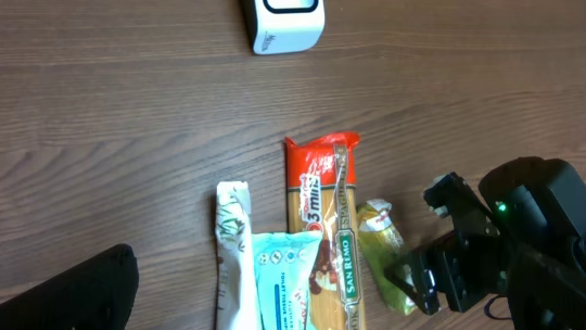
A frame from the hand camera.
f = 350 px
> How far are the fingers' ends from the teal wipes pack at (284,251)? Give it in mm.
roughly 296mm
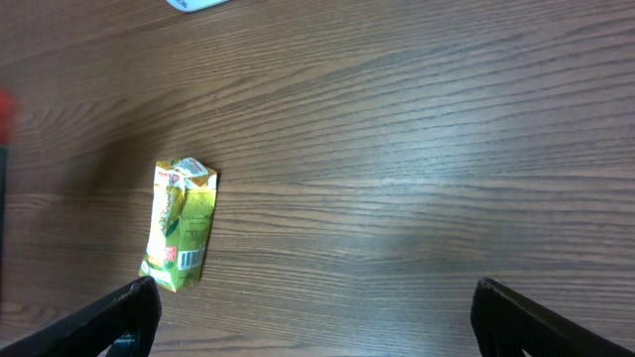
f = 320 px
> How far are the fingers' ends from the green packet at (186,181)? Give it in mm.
roughly 274mm
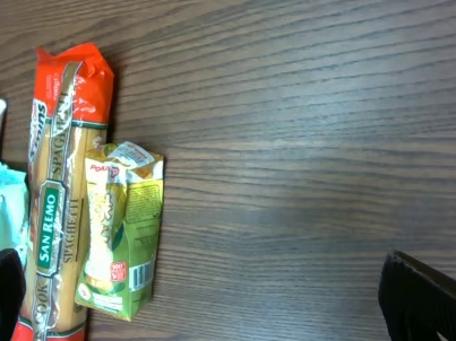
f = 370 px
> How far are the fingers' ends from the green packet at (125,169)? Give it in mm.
roughly 199mm
